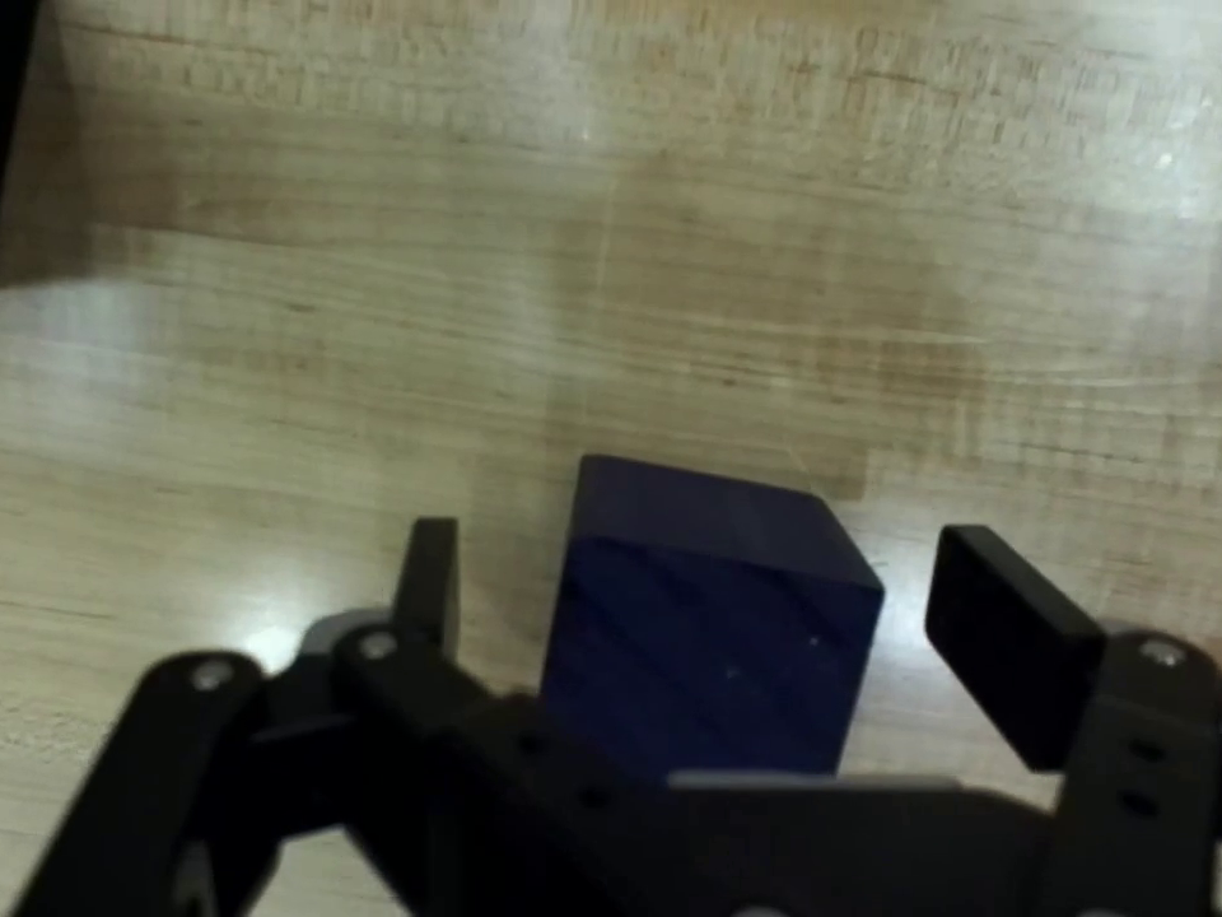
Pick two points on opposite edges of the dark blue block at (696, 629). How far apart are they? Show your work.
True size ≈ 4.8 cm
Endpoints: (558, 604), (866, 660)
Size in the image = sqrt((866 - 558)^2 + (660 - 604)^2) = 313 px
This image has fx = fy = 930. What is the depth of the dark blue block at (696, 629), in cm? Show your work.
Depth = focal length * true size / size in the image = 930 * 4.8 / 313 = 14.3 cm
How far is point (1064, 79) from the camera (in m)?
0.166
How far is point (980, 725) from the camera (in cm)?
19.9
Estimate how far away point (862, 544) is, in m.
0.192
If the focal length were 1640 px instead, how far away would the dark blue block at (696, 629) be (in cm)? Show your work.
Depth = focal length * true size / size in the image = 1640 * 4.8 / 313 = 25.2 cm
